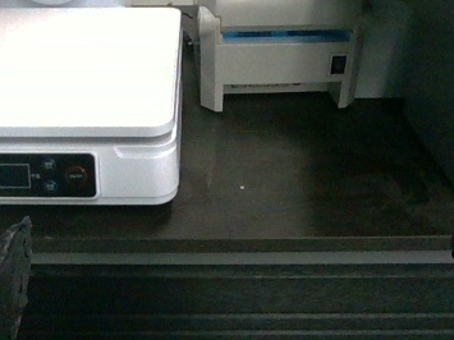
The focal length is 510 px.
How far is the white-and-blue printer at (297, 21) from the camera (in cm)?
51.9
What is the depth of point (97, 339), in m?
0.451
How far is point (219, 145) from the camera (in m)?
0.519
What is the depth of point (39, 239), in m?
0.399
